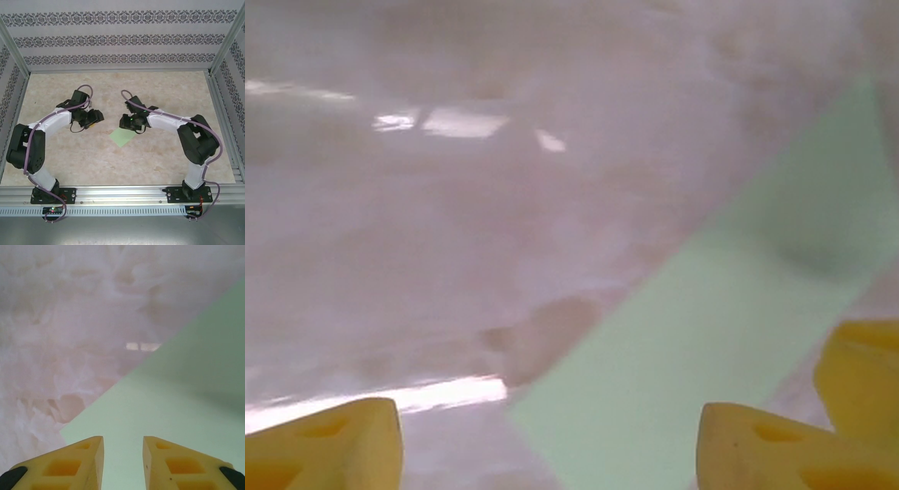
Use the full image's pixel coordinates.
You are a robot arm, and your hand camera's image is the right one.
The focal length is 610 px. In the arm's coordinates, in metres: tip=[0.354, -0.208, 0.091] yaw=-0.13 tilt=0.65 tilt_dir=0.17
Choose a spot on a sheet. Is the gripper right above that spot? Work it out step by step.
Sheet: at (725, 312)
Where the gripper would land: (380, 281)
Error right in the image ≈ 0.127 m
Error up in the image ≈ -0.040 m
Image right, in the arm's axes = (cos(yaw), sin(yaw)) = (cos(-0.13), sin(-0.13)) = (0.992, -0.130)
Image up, in the arm's axes = (-sin(yaw), cos(yaw)) = (0.130, 0.992)
Move = error right × image right + error up × image up = 0.127 × (0.992, -0.130) + (-0.040) × (0.130, 0.992) = (0.121, -0.056) m
Target = tip + move = (0.354, -0.208) + (0.121, -0.056) = (0.475, -0.264) m
Length of the move = √(0.121² + (-0.056)²) = 0.133 m
Lined up (within 0.02 m)? 0.133 ≥ 0.02, so no
